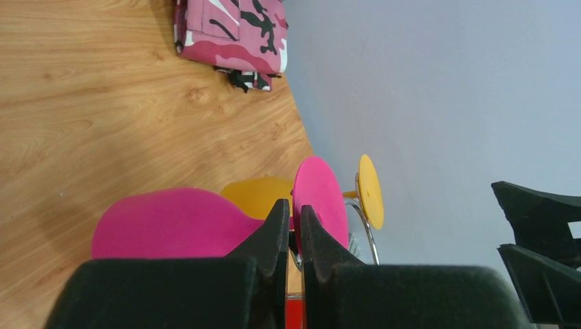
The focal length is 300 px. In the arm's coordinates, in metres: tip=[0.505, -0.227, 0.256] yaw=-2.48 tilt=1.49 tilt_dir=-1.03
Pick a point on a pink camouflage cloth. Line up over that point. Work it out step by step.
Pink camouflage cloth: pixel (229, 31)
Spot straight below the gripper: (67, 258)
Gap right in the picture ≈ 0.065 m
Gap up in the picture ≈ 0.362 m
Picture right, in the arm's axes = (cos(yaw), sin(yaw)) = (cos(-2.48), sin(-2.48)) = (-0.789, -0.614)
Picture up, in the arm's axes = (-sin(yaw), cos(yaw)) = (0.614, -0.789)
Move = gap right * picture right + gap up * picture up = 0.065 * (-0.789, -0.614) + 0.362 * (0.614, -0.789) = (0.171, -0.326) m
Goal = tip + move = (0.505, -0.227) + (0.171, -0.326) = (0.676, -0.553) m
Distance to move = sqrt(0.171^2 + (-0.326)^2) = 0.368 m
Lined up to begin with (within 0.02 m)? 0.368 >= 0.02, so no
